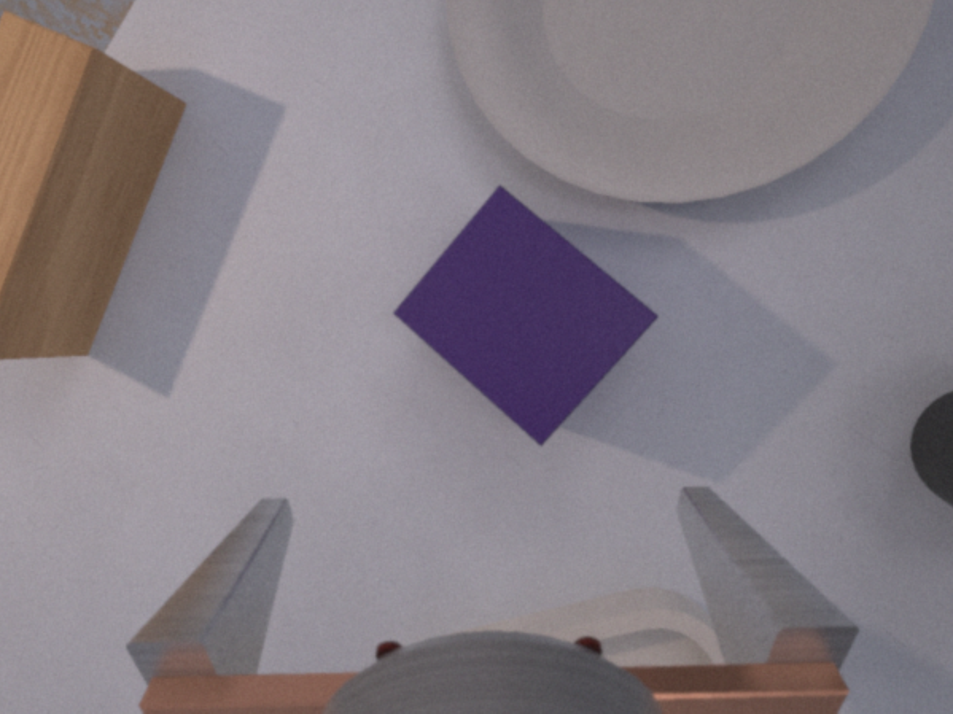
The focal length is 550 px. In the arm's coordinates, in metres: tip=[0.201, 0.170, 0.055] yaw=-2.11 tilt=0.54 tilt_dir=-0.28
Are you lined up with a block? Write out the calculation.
Block: pixel (524, 315)
Spot straight below the gripper: (516, 434)
Error right in the image: about 0.009 m
Error up in the image: about 0.052 m
Image right, in the arm's axes = (cos(yaw), sin(yaw)) = (cos(-2.11), sin(-2.11)) = (-0.513, -0.858)
Image up, in the arm's axes = (-sin(yaw), cos(yaw)) = (0.858, -0.513)
Move = error right * image right + error up * image up = 0.009 * (-0.513, -0.858) + 0.052 * (0.858, -0.513) = (0.040, -0.034) m
New position = tip + move = (0.201, 0.170) + (0.040, -0.034) = (0.241, 0.136) m
Length of the move = sqrt(0.040^2 + (-0.034)^2) = 0.052 m
Lined up (within 0.02 m)? 0.052 >= 0.02, so no
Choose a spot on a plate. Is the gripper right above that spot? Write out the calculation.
Plate: pixel (683, 58)
Spot straight below the gripper: (516, 434)
Error right in the image: about 0.079 m
Error up in the image: about 0.164 m
Image right, in the arm's axes = (cos(yaw), sin(yaw)) = (cos(-2.11), sin(-2.11)) = (-0.513, -0.858)
Image up, in the arm's axes = (-sin(yaw), cos(yaw)) = (0.858, -0.513)
Move = error right * image right + error up * image up = 0.079 * (-0.513, -0.858) + 0.164 * (0.858, -0.513) = (0.100, -0.152) m
New position = tip + move = (0.201, 0.170) + (0.100, -0.152) = (0.301, 0.018) m
Length of the move = sqrt(0.100^2 + (-0.152)^2) = 0.182 m
Lined up (within 0.02 m)? 0.182 >= 0.02, so no
